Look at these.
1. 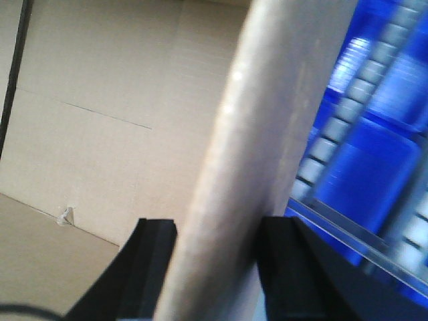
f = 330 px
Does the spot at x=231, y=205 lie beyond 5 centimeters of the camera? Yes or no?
yes
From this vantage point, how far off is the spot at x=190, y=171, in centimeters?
approx. 33.0 centimeters
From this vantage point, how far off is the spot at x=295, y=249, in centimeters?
approx. 9.5 centimeters
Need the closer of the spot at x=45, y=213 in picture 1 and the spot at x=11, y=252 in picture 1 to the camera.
the spot at x=11, y=252 in picture 1
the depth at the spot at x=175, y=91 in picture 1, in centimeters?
approx. 33.9 centimeters
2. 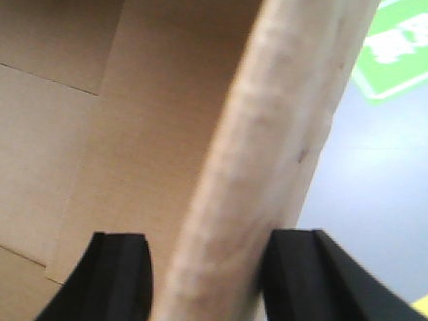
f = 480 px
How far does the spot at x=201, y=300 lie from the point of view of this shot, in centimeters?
approx. 8.4 centimeters
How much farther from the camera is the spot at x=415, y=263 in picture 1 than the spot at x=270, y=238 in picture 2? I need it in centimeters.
31.2 centimeters
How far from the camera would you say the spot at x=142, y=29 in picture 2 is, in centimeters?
approx. 32.7 centimeters
